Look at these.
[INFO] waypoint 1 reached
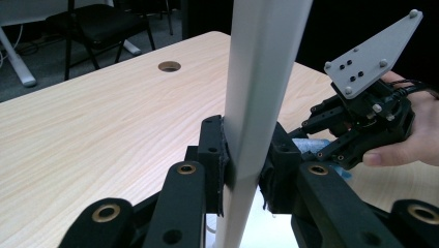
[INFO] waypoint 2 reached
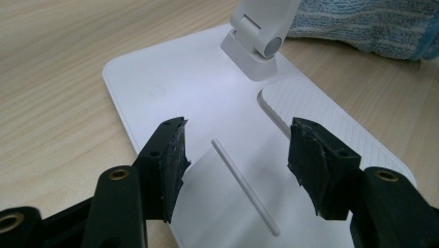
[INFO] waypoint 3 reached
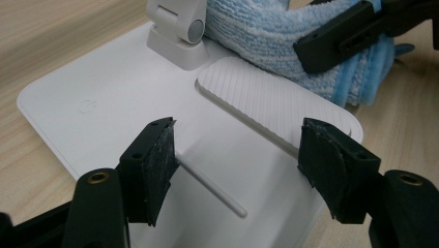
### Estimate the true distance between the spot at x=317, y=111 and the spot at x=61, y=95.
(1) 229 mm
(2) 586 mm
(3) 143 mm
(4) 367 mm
(3) 143 mm

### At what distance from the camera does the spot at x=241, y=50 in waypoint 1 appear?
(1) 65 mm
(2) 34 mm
(1) 65 mm

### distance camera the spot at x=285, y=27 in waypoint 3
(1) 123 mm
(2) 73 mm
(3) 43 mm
(1) 123 mm

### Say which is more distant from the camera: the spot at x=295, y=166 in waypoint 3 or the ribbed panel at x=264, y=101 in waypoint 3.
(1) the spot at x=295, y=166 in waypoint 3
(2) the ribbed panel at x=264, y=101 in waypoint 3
(2) the ribbed panel at x=264, y=101 in waypoint 3

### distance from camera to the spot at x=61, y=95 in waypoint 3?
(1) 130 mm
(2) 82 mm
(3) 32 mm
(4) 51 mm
(1) 130 mm

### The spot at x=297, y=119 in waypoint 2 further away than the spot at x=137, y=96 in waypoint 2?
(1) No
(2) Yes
(1) No

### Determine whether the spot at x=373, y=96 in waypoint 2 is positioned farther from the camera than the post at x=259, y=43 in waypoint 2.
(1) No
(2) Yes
(2) Yes

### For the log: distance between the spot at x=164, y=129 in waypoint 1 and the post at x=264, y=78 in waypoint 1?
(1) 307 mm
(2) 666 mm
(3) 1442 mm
(1) 307 mm

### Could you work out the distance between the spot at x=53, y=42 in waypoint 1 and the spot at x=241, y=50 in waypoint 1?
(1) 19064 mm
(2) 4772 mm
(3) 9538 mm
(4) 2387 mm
(4) 2387 mm

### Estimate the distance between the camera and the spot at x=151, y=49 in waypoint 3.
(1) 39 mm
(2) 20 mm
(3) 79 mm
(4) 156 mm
(4) 156 mm

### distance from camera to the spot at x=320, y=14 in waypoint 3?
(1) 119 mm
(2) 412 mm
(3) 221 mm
(1) 119 mm

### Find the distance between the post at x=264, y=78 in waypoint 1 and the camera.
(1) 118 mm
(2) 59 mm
(2) 59 mm

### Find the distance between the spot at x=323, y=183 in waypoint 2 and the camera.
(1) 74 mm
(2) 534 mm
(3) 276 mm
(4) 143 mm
(1) 74 mm

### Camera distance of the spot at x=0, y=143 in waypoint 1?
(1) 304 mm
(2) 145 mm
(1) 304 mm

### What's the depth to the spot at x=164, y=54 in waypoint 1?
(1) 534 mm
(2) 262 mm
(1) 534 mm

